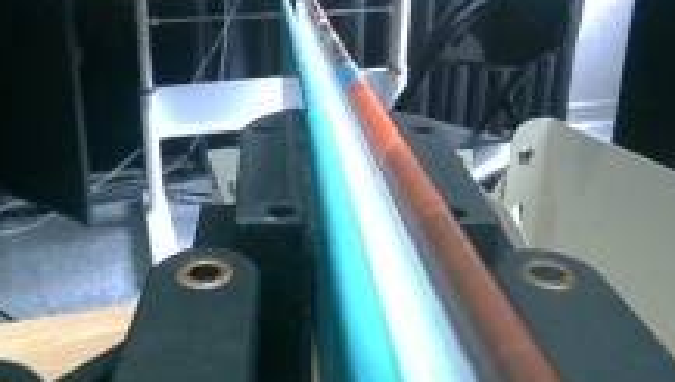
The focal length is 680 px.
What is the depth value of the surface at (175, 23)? The surface at (175, 23) has a depth from the camera of 6.3 ft.
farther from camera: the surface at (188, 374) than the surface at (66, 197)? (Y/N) N.
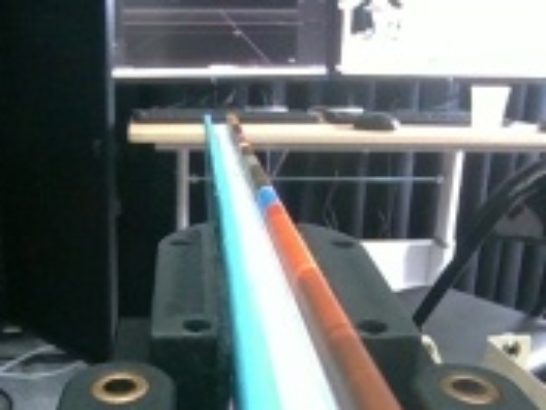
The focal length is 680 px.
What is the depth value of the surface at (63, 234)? The surface at (63, 234) has a depth from the camera of 5.5 ft.
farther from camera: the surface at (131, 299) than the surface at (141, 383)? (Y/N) Y.
